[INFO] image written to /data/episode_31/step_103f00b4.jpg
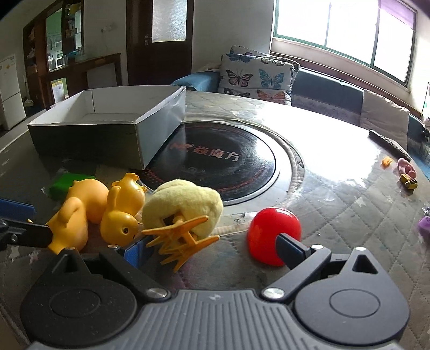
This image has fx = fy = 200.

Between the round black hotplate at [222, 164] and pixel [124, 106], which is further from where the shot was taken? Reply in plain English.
The farther one is pixel [124, 106].
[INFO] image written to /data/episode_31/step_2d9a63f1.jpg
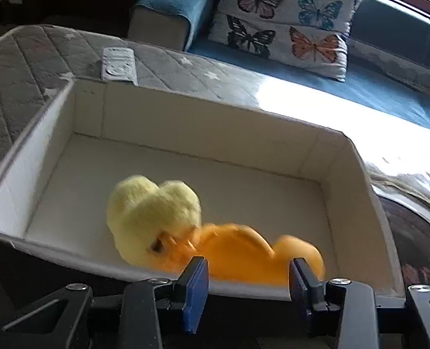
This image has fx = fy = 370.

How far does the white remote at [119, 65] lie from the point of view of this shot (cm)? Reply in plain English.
That's 47.6 cm.
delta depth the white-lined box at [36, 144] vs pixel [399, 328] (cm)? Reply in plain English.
18.1 cm behind.
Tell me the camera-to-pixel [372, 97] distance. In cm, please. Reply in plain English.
About 147.6 cm.
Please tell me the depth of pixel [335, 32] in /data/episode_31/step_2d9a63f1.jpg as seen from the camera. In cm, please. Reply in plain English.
148.7 cm, roughly.
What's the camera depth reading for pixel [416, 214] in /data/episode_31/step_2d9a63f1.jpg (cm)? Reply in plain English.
40.9 cm.
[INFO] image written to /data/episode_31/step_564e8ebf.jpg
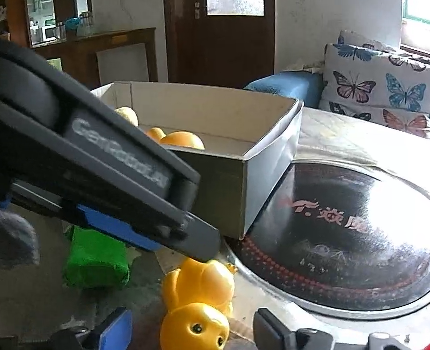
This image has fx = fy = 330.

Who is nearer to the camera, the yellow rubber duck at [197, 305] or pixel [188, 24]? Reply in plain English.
Should be the yellow rubber duck at [197, 305].
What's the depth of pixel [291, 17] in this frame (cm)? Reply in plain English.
188.0 cm.
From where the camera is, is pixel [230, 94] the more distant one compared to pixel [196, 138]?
Yes.
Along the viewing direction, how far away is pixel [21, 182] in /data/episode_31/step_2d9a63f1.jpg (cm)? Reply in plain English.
25.1 cm, roughly.
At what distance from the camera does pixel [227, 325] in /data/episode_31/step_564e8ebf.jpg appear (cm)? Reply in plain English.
Depth: 15.2 cm.
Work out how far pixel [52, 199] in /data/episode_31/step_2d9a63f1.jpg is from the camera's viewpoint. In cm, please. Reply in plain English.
It's 30.0 cm away.
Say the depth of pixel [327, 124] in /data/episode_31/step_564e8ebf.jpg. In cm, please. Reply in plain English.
Estimated at 53.0 cm.
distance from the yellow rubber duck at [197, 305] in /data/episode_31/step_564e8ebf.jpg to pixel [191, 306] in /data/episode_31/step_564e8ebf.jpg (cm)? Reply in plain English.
Just about 0.3 cm.
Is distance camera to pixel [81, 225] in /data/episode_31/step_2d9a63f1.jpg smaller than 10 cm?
No.
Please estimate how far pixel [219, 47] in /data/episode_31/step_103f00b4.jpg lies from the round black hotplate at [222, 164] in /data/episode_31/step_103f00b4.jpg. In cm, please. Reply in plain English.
Estimated: 189.9 cm.
